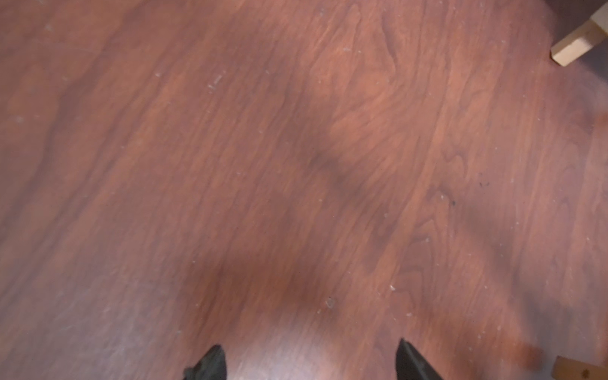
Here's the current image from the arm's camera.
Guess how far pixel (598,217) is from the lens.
24.5 centimetres

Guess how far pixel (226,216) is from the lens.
13.3 centimetres

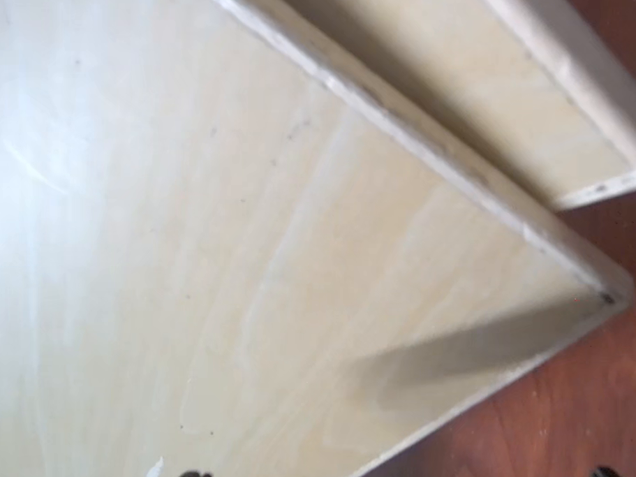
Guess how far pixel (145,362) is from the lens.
14.2 centimetres

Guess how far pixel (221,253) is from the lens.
10.2 centimetres

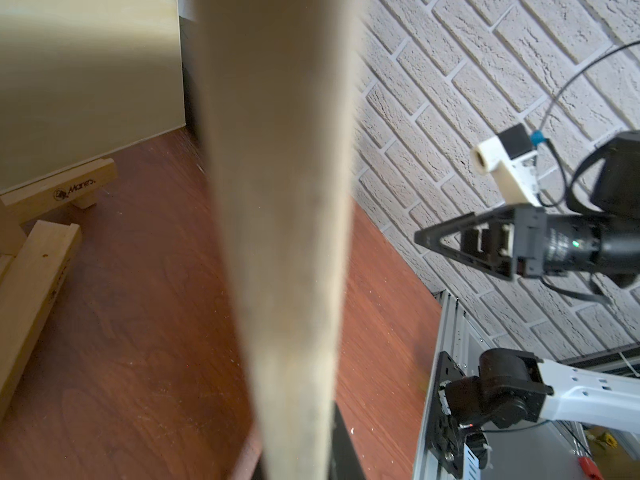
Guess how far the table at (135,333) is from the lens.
23.3 centimetres

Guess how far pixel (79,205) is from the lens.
25.0 centimetres

